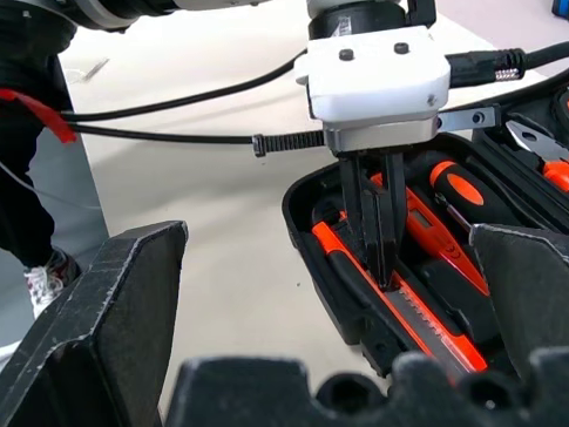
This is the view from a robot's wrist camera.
From where this photo was taken, how far away is the spot at pixel column 365, row 102?
a) 26.6cm b) 44.9cm c) 15.8cm
Answer: c)
Let me know the depth of the spot at pixel column 39, row 262.
a) 59.0cm b) 106.0cm c) 190.3cm d) 32.9cm
Answer: b)
Is the distance from the camera to the spot at pixel column 21, row 9 greater than the distance to the spot at pixel column 146, row 282?
a) No b) Yes
Answer: b)
Based on this photo, what's the distance between the spot at pixel column 368, row 147 and the spot at pixel column 21, row 9?
a) 40.3cm b) 19.6cm
Answer: b)
The spot at pixel column 474, row 58 — depth?
a) 203.2cm b) 23.4cm c) 98.8cm d) 48.0cm
Answer: b)
